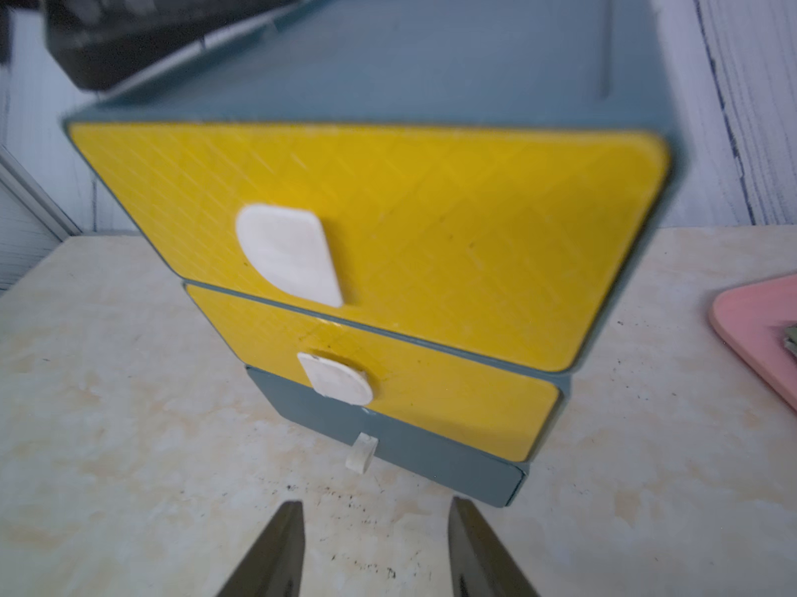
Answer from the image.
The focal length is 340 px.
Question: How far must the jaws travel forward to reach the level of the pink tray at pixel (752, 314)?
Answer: 7.2 in

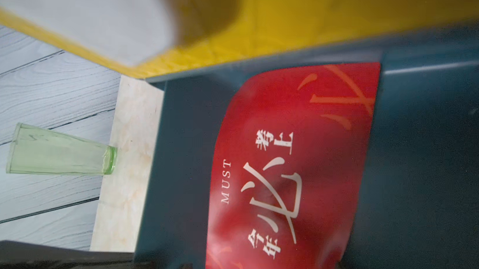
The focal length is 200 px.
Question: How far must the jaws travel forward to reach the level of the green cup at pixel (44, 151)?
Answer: 9.2 in

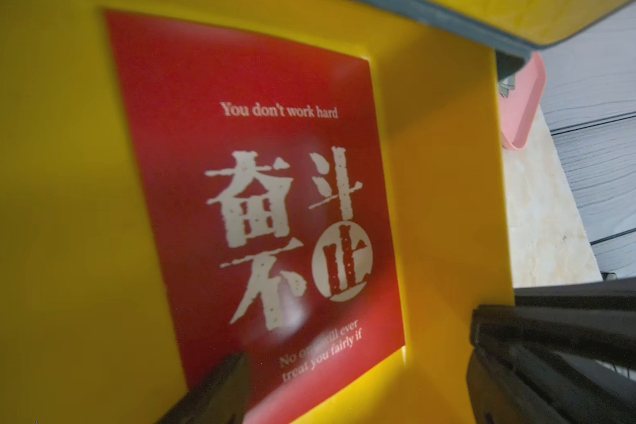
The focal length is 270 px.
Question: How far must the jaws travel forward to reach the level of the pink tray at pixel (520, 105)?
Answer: 14.2 in

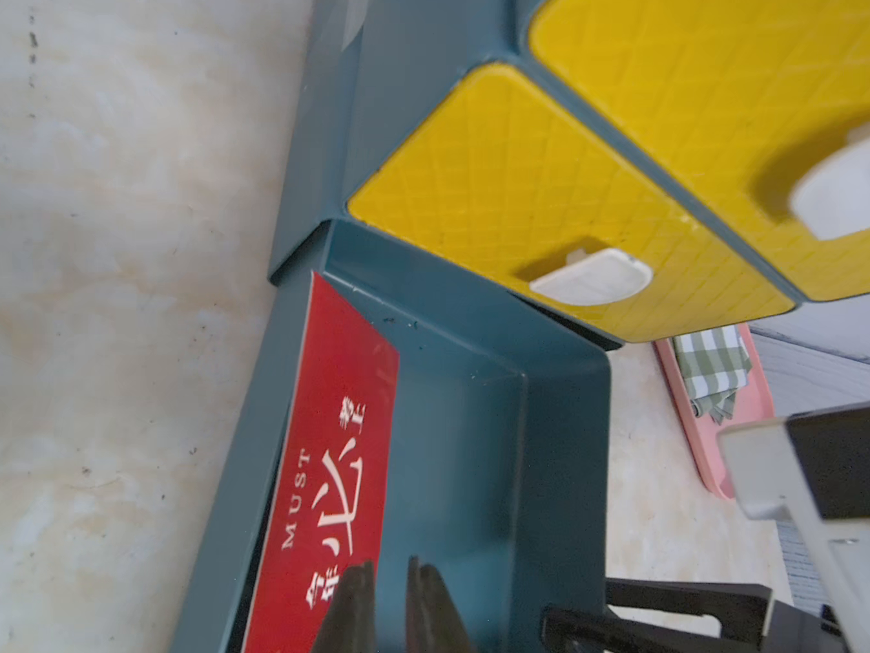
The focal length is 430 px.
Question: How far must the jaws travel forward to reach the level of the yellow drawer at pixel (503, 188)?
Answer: 2.6 in

